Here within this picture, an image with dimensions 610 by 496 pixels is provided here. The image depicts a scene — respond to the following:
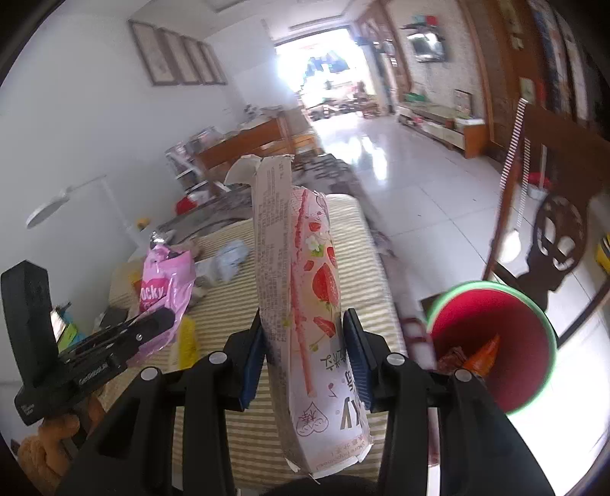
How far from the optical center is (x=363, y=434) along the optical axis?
9.1 centimetres

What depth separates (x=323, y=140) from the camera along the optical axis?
11.918 ft

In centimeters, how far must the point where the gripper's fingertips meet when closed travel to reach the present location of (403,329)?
17.6

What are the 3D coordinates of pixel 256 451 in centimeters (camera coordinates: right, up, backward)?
(-5.5, -21.8, -19.3)

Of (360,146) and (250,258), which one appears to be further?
(360,146)

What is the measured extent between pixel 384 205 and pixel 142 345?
6.116 ft

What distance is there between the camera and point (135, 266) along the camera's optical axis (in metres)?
0.601

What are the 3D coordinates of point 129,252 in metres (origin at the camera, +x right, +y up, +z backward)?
(-0.735, 0.019, -0.783)

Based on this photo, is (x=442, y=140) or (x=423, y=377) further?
(x=442, y=140)

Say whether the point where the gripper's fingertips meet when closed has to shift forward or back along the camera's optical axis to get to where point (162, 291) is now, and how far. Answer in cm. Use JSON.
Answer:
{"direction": "forward", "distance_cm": 4.2}

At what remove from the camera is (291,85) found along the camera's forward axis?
119.97 inches

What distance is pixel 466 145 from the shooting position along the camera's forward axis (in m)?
1.830

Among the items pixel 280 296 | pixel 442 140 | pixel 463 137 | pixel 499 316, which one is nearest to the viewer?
pixel 280 296

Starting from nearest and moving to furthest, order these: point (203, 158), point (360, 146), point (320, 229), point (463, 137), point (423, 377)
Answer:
point (423, 377) < point (320, 229) < point (203, 158) < point (463, 137) < point (360, 146)

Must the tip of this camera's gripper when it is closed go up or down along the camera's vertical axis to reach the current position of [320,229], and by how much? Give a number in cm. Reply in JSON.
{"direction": "up", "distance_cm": 5.1}

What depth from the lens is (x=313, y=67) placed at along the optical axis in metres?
3.869

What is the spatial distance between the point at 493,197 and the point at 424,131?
1769 millimetres

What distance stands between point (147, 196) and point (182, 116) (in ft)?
2.944

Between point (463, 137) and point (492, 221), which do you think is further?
point (463, 137)

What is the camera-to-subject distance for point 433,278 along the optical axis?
1136mm

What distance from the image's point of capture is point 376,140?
2984mm

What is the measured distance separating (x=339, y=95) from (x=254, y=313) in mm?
5471

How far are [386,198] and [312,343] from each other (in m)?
1.944

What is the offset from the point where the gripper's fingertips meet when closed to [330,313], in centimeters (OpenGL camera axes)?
(1.0, 1.1, 2.6)

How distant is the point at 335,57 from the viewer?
3.699 m

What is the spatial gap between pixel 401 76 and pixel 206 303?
4502 millimetres

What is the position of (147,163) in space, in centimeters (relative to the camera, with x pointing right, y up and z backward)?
(-86.4, 51.1, -99.7)
